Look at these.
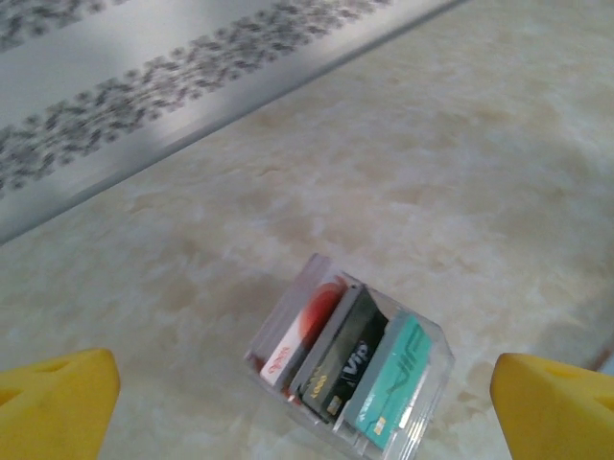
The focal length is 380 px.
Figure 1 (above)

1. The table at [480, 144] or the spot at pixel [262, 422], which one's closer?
The spot at pixel [262, 422] sits closer.
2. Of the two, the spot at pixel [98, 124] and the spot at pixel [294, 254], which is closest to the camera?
The spot at pixel [294, 254], it seems.
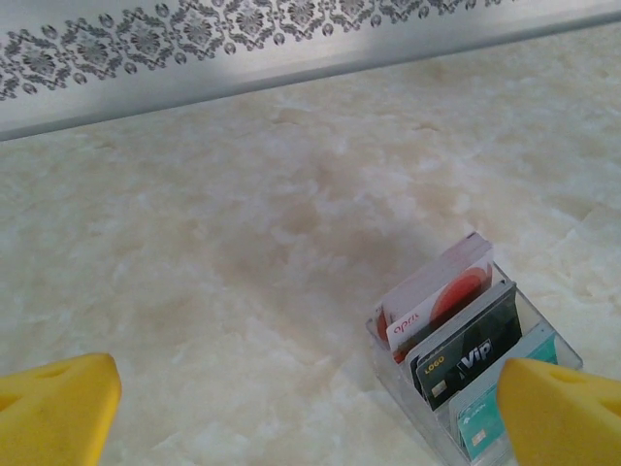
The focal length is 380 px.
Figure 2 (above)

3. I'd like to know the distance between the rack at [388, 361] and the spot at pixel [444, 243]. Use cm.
They're about 14.0 cm apart.
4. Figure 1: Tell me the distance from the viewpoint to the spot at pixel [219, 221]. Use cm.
Depth: 41.9 cm.
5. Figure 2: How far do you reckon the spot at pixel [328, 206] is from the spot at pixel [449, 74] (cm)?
I get 24.3 cm.
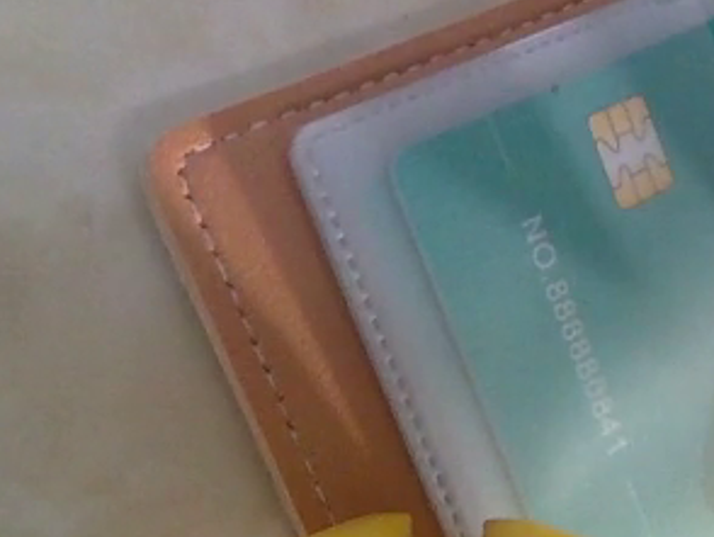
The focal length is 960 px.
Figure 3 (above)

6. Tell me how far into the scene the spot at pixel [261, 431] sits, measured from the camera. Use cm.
I'd estimate 9.6 cm.
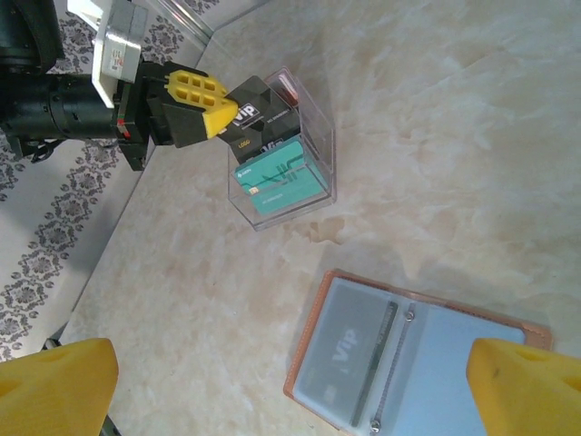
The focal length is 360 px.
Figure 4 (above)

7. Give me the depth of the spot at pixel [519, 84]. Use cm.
26.4 cm or so.
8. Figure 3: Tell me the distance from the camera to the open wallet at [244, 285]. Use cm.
About 9.5 cm.
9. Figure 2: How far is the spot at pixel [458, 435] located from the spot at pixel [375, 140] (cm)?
Somewhere around 29.2 cm.
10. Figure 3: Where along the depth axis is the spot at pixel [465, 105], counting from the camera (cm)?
Around 9.9 cm.
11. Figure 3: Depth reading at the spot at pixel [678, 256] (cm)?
The spot at pixel [678, 256] sits about 10.6 cm away.
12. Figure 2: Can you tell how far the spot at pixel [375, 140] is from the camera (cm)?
The camera is 41.5 cm from the spot at pixel [375, 140].
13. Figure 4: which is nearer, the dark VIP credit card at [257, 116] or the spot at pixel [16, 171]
I'd say the dark VIP credit card at [257, 116].
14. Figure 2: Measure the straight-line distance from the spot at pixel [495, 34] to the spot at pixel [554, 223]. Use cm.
Close to 29.7 cm.
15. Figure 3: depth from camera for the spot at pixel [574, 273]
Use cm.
About 10.1 cm from the camera.
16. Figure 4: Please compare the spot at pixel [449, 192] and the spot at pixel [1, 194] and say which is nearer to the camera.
the spot at pixel [449, 192]
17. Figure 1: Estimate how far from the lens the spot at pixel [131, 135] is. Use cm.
Its depth is about 48.1 cm.
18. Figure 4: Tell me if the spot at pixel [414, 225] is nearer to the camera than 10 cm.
No.
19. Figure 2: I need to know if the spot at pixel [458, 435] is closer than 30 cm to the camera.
Yes.
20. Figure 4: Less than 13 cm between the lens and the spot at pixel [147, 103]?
No.
